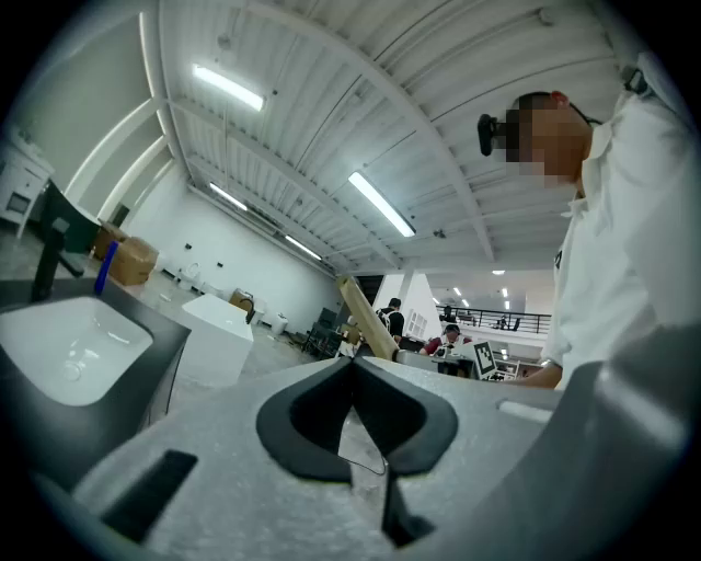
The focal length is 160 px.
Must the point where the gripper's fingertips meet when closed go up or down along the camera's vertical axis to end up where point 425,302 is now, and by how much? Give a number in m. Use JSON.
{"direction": "down", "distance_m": 0.665}

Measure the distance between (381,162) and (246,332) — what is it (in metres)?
2.49

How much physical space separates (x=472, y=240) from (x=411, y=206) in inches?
45.50

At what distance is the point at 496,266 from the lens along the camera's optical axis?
2.15 meters

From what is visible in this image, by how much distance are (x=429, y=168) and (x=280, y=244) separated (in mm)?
4392

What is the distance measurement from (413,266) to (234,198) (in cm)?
453.5

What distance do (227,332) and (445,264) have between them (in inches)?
133.84

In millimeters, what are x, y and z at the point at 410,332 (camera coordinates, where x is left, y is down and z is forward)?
(-1395, 1346, 3686)

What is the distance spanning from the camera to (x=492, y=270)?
7.163ft

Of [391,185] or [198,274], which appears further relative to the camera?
[198,274]

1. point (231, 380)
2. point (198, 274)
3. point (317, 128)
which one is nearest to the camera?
point (231, 380)

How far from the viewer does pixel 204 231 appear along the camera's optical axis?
3793 millimetres

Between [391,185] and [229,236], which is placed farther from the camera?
[229,236]

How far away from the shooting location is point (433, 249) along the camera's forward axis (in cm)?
293.0

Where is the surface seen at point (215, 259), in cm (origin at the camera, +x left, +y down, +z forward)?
(397.9, -49.3, 401.7)

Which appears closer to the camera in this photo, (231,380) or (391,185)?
(231,380)

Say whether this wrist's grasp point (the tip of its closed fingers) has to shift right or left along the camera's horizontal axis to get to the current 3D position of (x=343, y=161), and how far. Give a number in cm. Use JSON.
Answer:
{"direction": "left", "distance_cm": 11.5}

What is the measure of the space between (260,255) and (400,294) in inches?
163.76

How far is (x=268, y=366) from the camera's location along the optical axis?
2.38 m

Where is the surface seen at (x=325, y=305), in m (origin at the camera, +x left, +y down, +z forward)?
(0.895, 1.022, 5.679)

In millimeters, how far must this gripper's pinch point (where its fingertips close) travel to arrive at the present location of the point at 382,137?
2077

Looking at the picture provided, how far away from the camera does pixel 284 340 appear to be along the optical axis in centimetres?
418.8

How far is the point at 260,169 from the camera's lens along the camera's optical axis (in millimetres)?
2584

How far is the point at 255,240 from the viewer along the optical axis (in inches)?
180.74

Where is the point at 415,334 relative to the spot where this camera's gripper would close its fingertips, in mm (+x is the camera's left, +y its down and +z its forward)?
(-1604, 1425, 3755)

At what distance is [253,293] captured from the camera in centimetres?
457.6

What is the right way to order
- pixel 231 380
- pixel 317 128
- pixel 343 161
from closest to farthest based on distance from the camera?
pixel 231 380 → pixel 317 128 → pixel 343 161
